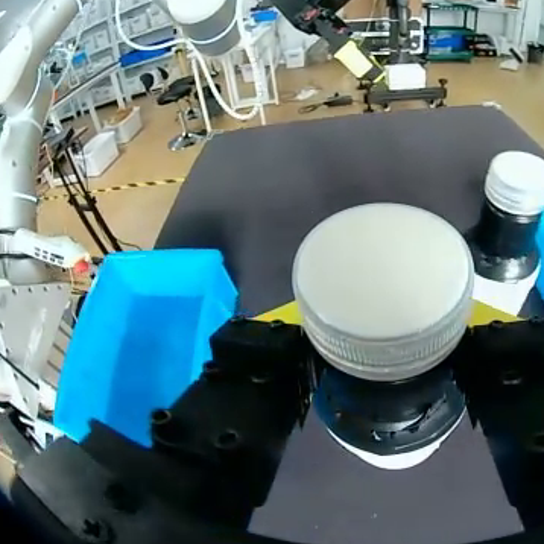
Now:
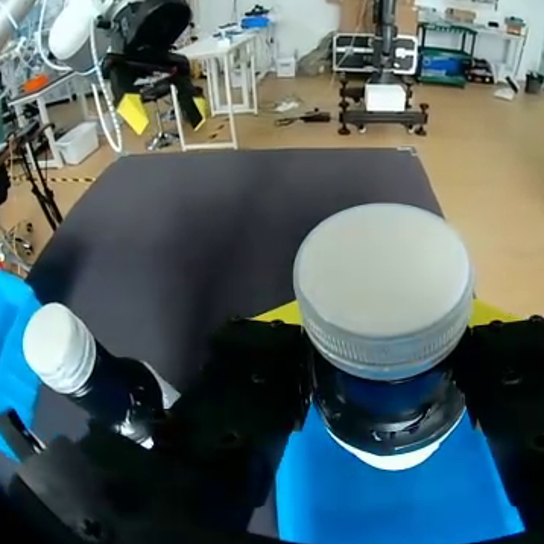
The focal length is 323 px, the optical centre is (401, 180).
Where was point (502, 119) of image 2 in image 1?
[510, 89]
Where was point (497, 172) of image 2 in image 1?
hidden
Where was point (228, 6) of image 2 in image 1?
hidden
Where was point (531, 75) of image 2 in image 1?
[532, 45]
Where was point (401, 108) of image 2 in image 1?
[422, 85]
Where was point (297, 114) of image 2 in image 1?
[319, 100]
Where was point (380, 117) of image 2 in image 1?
[403, 95]
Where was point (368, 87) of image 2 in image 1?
[388, 68]
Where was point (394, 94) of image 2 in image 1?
[414, 73]
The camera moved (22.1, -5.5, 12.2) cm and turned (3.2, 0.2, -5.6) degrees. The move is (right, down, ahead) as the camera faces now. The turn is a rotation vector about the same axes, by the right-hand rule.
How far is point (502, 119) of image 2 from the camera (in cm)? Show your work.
In image 1: (510, 89)
Lens distortion: too large to triangulate
Depth ~ 296.9 cm
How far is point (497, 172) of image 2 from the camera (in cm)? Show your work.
In image 1: hidden, so can't triangulate
Depth ~ 213.6 cm
